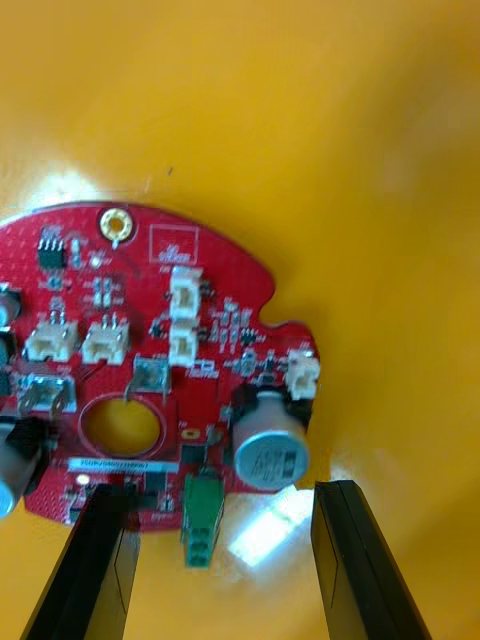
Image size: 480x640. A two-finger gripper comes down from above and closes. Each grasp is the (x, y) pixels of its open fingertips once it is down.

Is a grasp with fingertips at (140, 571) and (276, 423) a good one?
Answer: No

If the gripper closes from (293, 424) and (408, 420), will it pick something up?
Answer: No

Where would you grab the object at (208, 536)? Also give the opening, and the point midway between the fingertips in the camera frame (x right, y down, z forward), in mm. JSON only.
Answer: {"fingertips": [[137, 490], [255, 519]], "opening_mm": 32, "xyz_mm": [-8, 51, 102]}

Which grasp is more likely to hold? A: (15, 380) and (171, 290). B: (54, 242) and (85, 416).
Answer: B

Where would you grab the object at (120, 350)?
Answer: [[76, 274], [92, 392]]

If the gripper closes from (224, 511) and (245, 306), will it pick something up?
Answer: No

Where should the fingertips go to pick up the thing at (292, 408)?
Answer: [[199, 373], [347, 428]]

